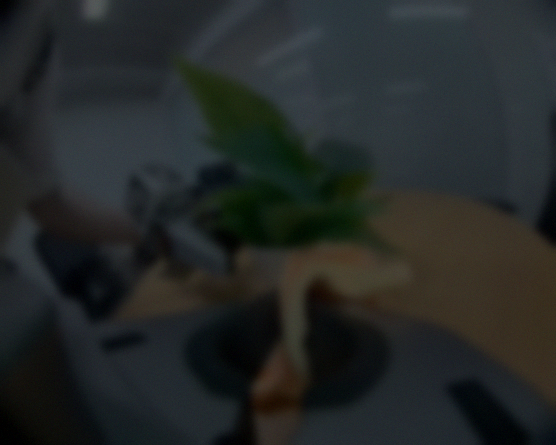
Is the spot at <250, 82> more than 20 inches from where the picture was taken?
yep
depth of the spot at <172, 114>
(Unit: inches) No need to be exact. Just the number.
68
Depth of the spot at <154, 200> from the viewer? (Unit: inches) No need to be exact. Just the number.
6
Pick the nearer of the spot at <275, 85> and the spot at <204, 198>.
spot at <204, 198>
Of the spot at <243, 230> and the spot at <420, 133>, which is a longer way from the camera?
spot at <420, 133>
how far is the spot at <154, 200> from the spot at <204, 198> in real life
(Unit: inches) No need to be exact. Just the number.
3
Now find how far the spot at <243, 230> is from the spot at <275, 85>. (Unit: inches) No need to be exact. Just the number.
48
